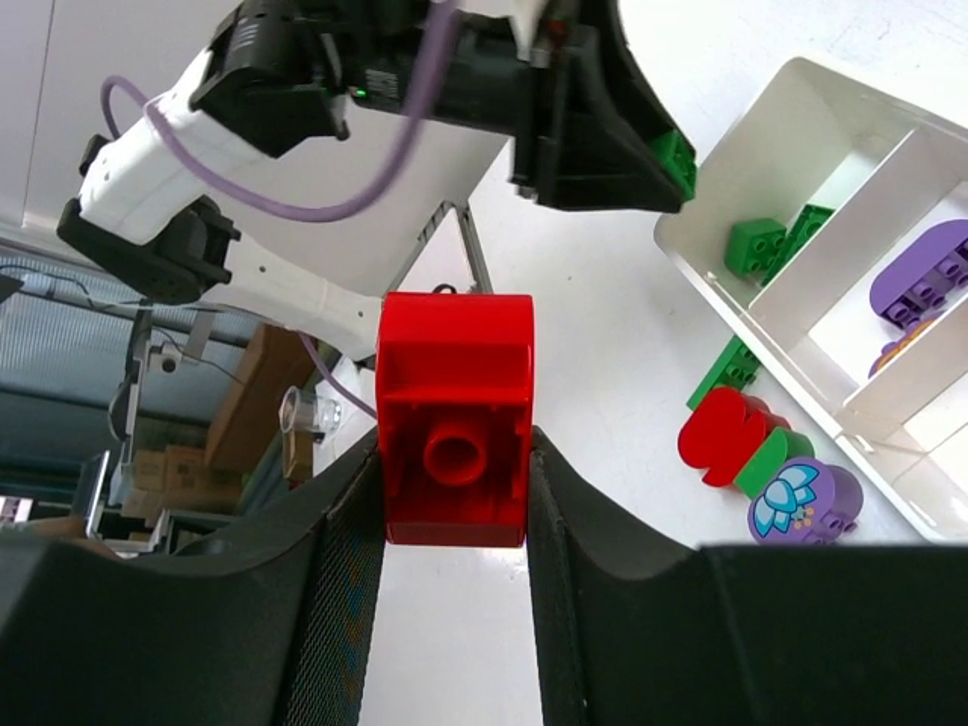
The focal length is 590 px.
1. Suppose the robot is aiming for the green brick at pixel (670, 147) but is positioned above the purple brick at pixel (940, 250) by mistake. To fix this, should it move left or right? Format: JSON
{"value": "left"}
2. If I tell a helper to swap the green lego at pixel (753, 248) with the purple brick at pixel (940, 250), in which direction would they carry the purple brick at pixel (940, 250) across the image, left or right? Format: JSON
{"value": "left"}
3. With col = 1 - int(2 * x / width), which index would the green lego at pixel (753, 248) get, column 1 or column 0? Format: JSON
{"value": "column 0"}
